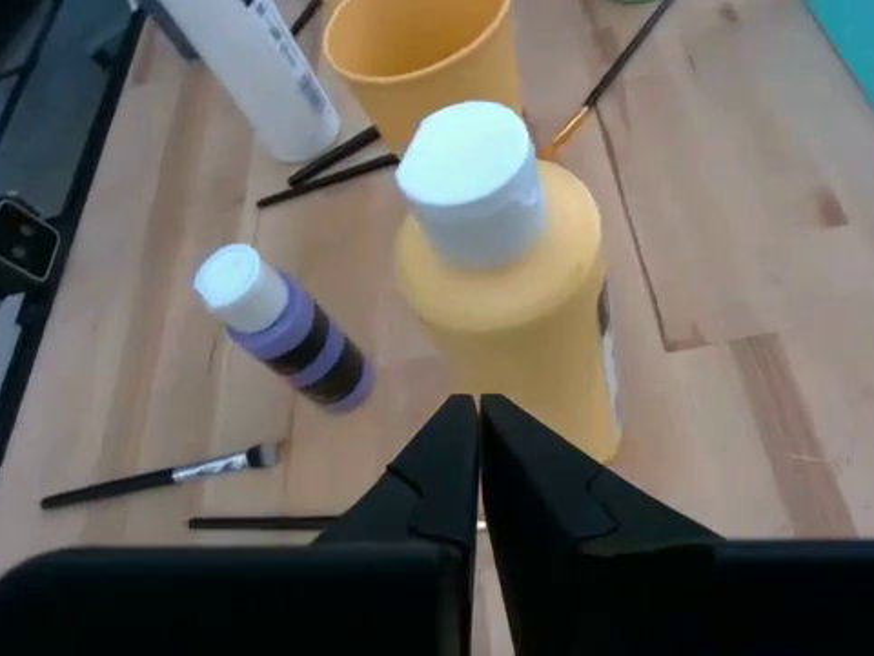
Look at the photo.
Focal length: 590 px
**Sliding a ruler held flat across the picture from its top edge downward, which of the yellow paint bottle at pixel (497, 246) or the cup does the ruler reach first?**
The cup

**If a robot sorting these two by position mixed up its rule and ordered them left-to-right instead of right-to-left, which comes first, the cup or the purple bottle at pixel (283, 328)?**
The purple bottle

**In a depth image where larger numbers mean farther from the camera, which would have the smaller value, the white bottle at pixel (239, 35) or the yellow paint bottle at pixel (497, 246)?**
The yellow paint bottle

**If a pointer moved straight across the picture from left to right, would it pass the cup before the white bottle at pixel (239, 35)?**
No

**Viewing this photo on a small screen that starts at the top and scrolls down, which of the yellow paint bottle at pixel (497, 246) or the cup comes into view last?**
The yellow paint bottle

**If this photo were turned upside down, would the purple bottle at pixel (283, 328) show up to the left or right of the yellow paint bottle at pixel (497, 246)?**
Right

